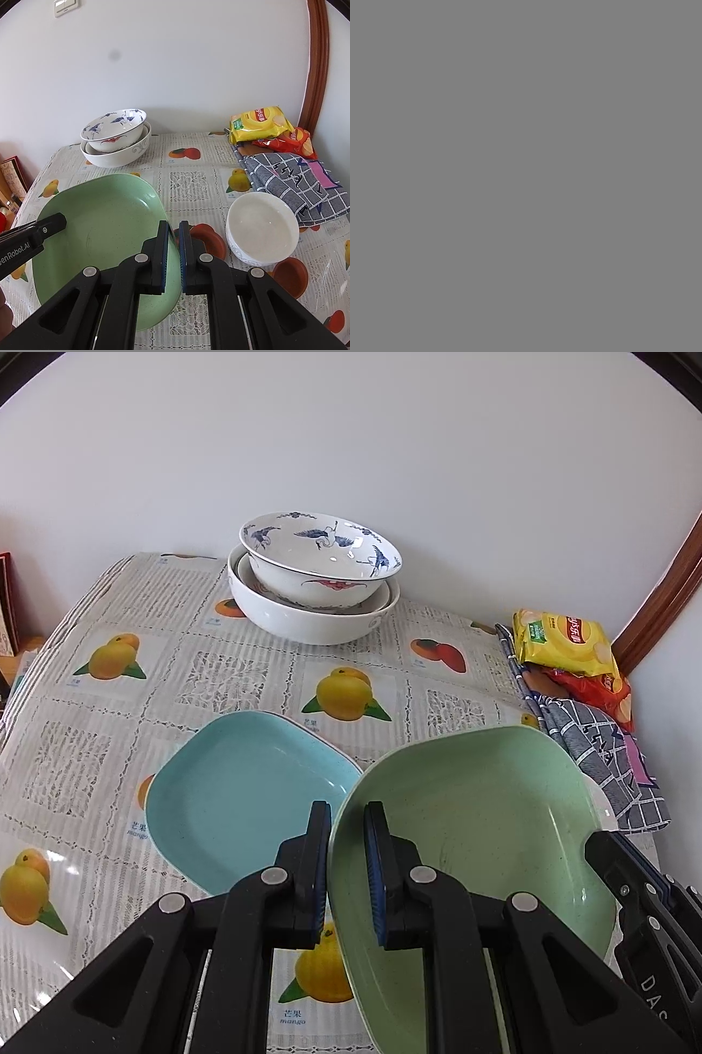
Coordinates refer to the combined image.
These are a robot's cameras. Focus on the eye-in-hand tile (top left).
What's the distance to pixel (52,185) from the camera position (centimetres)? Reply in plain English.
37.7 centimetres from the camera.
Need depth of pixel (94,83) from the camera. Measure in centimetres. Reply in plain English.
It's roughly 41.7 centimetres from the lens.
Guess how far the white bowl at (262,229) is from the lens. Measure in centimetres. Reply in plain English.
The camera is 24.8 centimetres from the white bowl at (262,229).
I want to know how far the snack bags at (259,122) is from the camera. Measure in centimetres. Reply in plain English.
It's 39.6 centimetres away.
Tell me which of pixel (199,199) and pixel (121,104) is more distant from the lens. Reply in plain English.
The more distant is pixel (121,104).
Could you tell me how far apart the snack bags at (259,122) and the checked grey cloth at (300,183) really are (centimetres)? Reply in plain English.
My estimate is 19.6 centimetres.
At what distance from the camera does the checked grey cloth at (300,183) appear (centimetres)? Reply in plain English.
30.0 centimetres from the camera.
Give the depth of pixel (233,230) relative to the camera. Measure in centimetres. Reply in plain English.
Depth: 23.8 centimetres.
